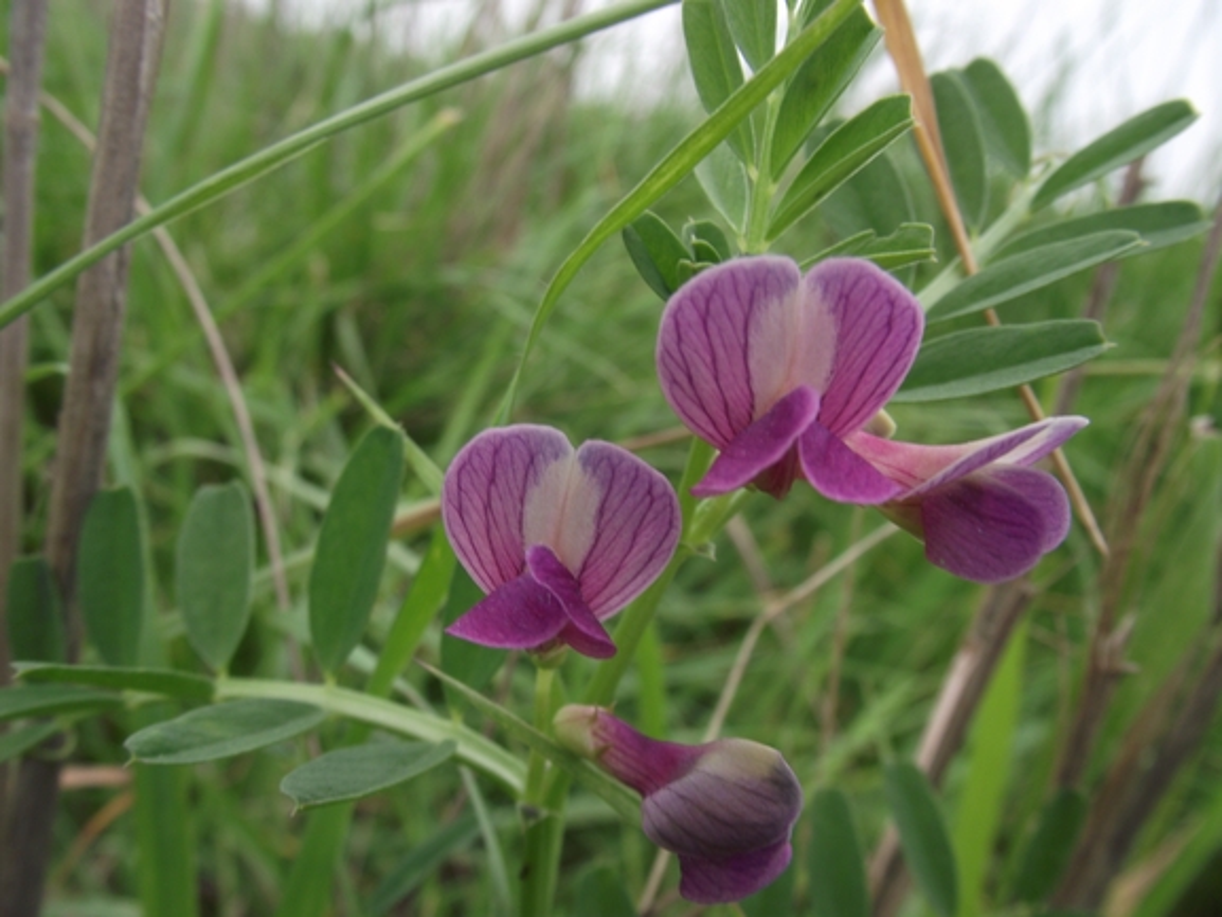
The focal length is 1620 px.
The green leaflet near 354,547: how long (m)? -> 0.019m.
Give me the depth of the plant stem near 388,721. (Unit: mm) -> 115mm.
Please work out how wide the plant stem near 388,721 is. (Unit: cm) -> 0.2cm.
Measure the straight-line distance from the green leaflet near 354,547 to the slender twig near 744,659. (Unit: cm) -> 4.8cm.
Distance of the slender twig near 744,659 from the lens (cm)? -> 15.6cm.
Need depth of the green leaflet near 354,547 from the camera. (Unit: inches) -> 4.8in.
